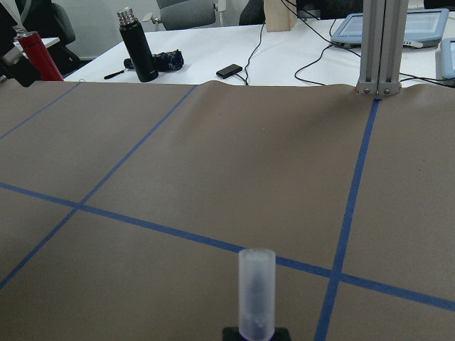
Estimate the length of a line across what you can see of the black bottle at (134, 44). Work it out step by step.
Real size ~ 6.7 cm
Edges: (126, 48), (146, 41)
Apparent size = sqrt((146 - 126)**2 + (48 - 41)**2) = 21 px
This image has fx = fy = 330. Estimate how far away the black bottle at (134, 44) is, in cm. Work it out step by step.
Distance = focal length * real size / apparent size = 330 * 6.7 / 21 = 105.3 cm
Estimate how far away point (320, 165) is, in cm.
48.5
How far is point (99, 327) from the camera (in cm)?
36.1
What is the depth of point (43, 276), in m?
0.43
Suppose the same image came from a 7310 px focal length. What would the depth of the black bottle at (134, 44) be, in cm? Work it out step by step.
Distance = focal length * real size / apparent size = 7310 * 6.7 / 21 = 2332.2 cm
